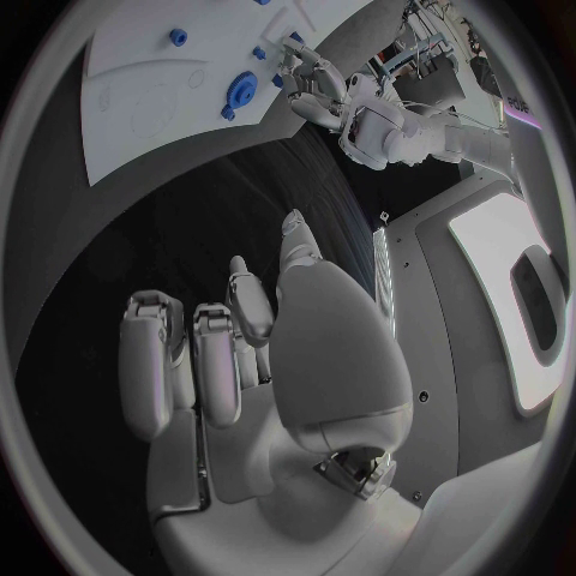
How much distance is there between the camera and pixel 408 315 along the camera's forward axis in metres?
1.478

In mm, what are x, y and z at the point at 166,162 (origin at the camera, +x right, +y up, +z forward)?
(-197, 169, 200)

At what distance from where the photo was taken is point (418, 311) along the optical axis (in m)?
1.400

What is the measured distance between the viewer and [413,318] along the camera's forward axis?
4.603ft

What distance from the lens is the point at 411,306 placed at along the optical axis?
1512mm

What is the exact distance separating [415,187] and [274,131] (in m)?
3.358

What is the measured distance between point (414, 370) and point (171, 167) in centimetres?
181.6

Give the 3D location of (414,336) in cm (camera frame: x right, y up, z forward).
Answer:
(132.1, -39.3, 128.6)

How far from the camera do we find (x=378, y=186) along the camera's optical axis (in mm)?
2596

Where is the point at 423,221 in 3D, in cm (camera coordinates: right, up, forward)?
(241.0, 91.5, 208.8)

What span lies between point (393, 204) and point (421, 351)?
253.9cm

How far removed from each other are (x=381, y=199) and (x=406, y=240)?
92.6cm

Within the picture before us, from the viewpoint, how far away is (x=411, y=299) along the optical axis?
1.564m

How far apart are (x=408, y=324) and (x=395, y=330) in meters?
0.157

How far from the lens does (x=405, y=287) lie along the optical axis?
1.735m

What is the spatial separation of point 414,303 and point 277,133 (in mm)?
1916

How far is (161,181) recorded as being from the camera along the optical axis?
22.4 cm

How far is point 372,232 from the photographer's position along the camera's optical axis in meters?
3.142
